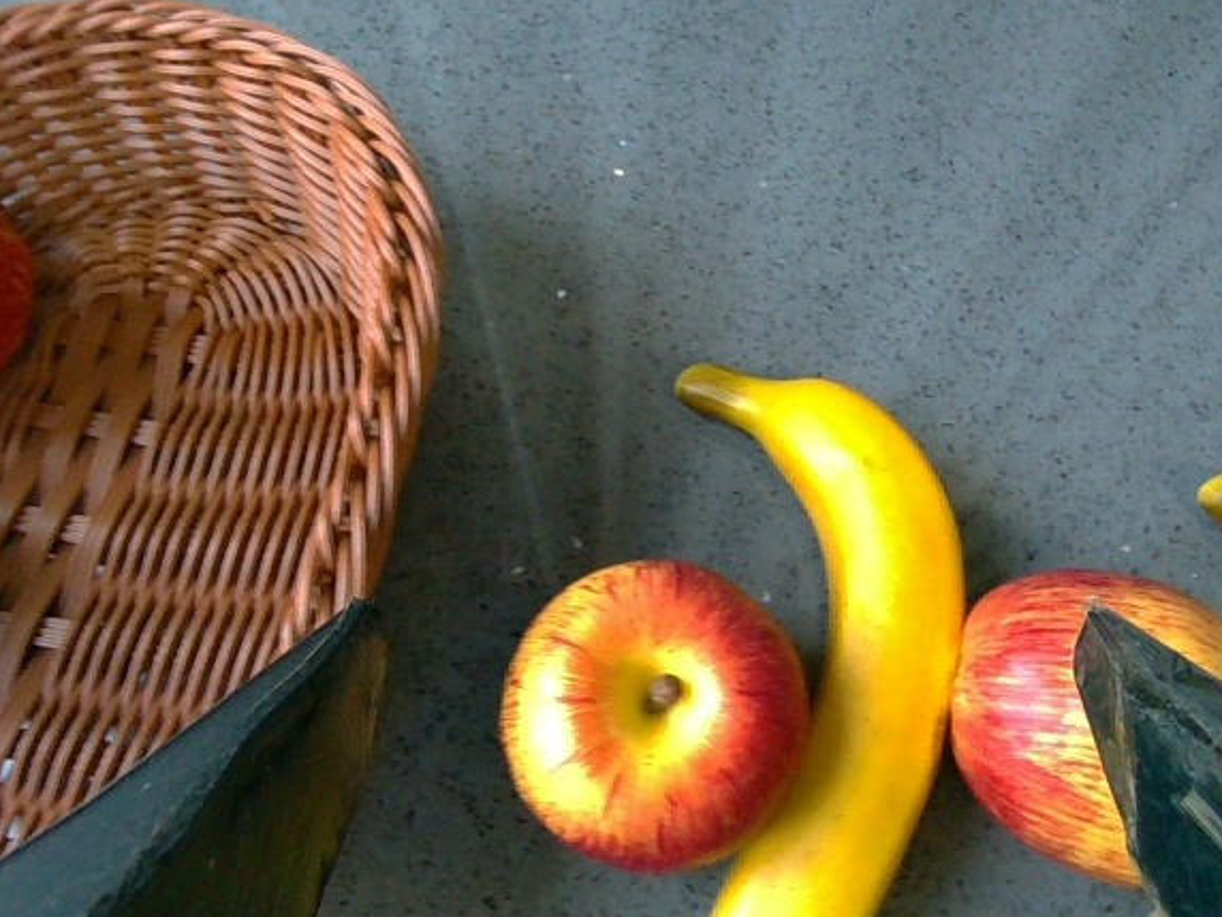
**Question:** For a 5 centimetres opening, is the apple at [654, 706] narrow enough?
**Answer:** nope

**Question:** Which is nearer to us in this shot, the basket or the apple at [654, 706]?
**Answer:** the apple

